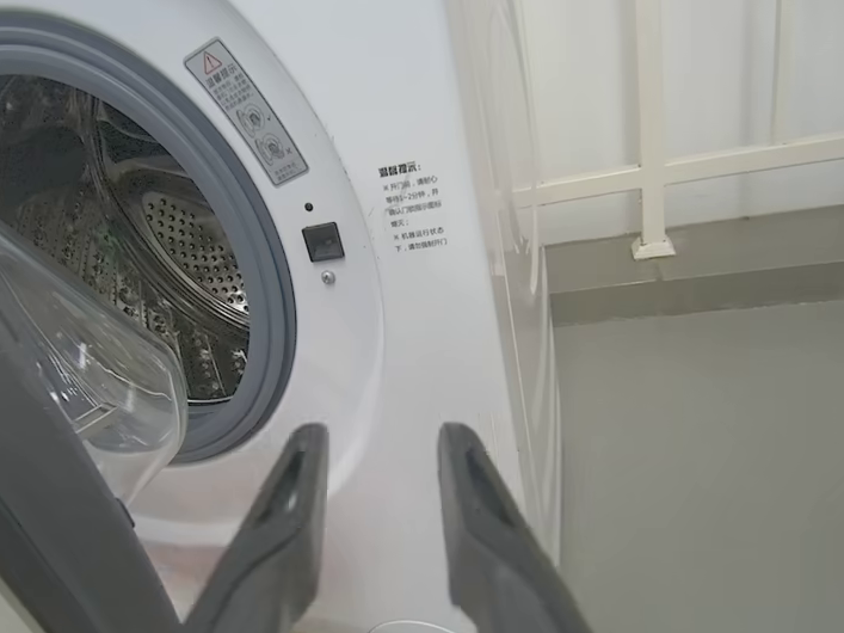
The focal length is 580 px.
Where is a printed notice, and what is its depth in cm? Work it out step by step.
Location: (214, 67)
Edges: (201, 49), (295, 177)
Apparent span = sqrt((295 - 201)**2 + (177 - 49)**2) = 159 px
Real span ~ 8.0 cm
Distance from the camera = focal length * real span / apparent span = 580 * 8.0 / 159 = 29.2 cm
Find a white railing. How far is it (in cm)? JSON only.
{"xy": [659, 171], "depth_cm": 95.8}
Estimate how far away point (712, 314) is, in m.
0.979
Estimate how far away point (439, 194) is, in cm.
28.6
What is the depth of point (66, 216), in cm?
65.0
